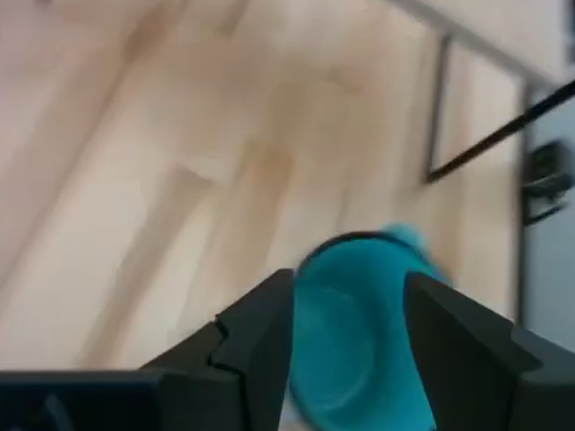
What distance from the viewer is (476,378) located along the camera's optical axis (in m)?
0.067

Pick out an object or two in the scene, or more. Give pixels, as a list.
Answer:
- mug (351, 325)

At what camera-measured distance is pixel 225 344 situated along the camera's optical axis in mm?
67

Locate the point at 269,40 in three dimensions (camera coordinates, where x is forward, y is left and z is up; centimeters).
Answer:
(37.3, 1.6, 15.8)

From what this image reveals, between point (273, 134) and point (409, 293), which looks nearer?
point (409, 293)

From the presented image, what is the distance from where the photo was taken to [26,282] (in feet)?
0.812

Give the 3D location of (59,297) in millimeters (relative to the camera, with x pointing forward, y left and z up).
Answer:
(252, 135, -49)

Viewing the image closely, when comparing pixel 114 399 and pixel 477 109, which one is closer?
pixel 114 399

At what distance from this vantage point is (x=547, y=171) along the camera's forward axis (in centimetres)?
41.0

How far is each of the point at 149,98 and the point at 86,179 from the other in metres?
0.078

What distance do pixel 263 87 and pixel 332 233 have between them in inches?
5.43

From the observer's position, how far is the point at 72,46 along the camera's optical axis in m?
0.299

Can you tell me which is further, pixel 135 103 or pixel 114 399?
pixel 135 103

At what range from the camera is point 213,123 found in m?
0.325

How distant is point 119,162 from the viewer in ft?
0.944

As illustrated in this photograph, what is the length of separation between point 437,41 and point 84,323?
0.448 m

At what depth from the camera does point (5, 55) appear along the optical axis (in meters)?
0.280

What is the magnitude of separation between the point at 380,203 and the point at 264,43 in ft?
0.577
